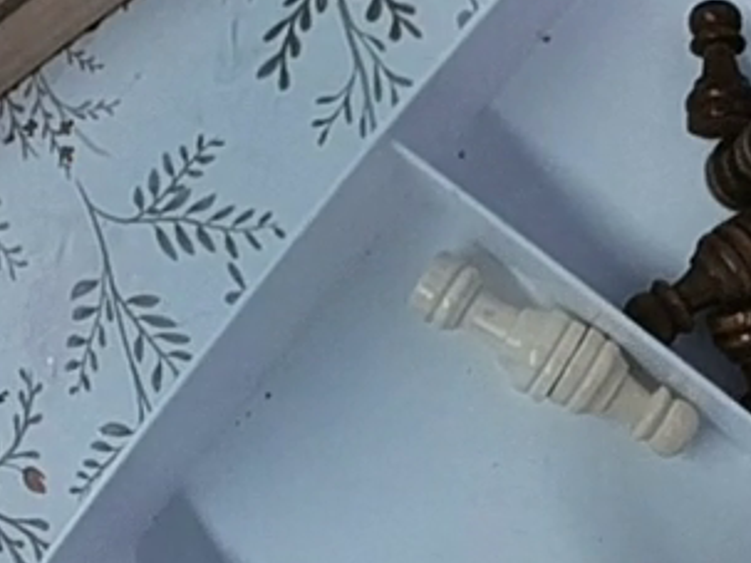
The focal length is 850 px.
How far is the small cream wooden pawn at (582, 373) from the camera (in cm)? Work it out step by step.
Actual span ≈ 5.8 cm
Edges: (420, 284), (692, 433)
Span in the image = √((692 - 420)² + (433 - 284)²) = 310 px
Depth = focal length × actual span / span in the image = 850 × 5.8 / 310 = 15.9 cm
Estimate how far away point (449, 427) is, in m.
0.162
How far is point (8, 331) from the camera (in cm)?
17.1
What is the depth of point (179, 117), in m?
0.177
